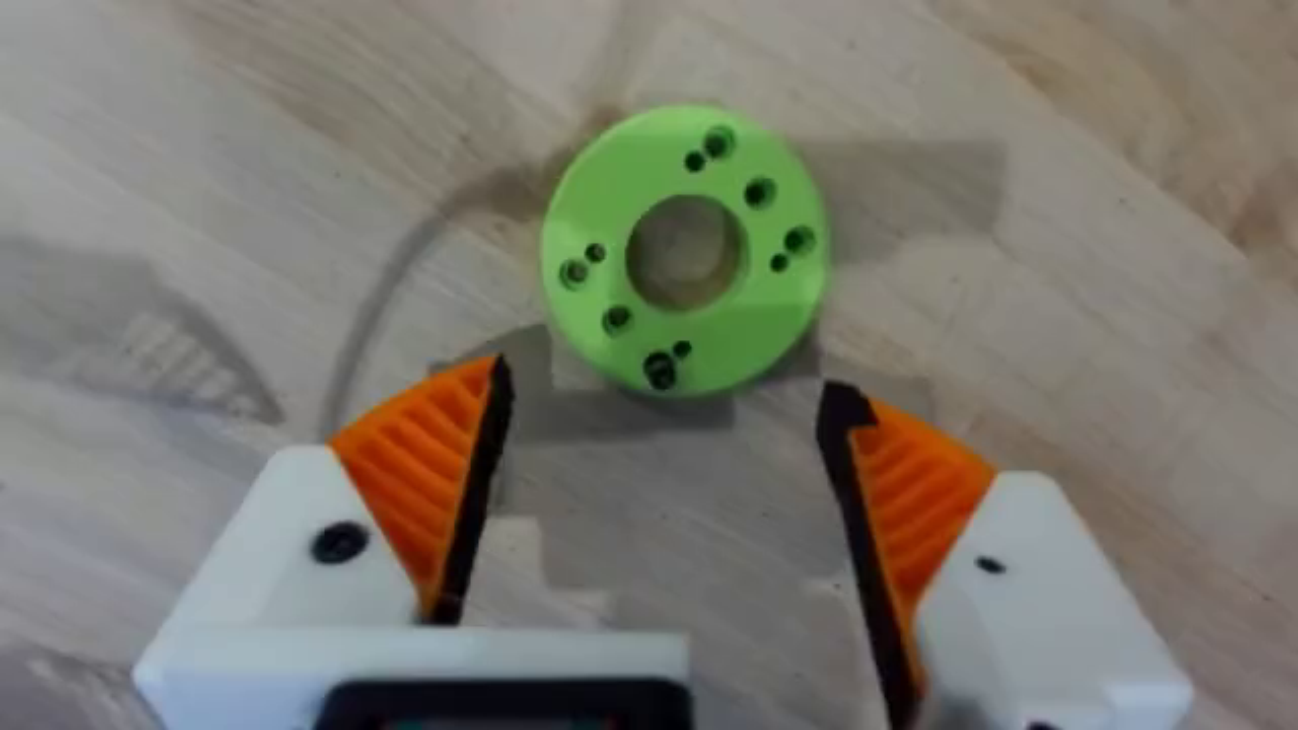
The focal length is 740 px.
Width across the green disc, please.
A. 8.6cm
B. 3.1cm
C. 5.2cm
A.

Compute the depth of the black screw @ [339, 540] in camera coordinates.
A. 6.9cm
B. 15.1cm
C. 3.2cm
B.

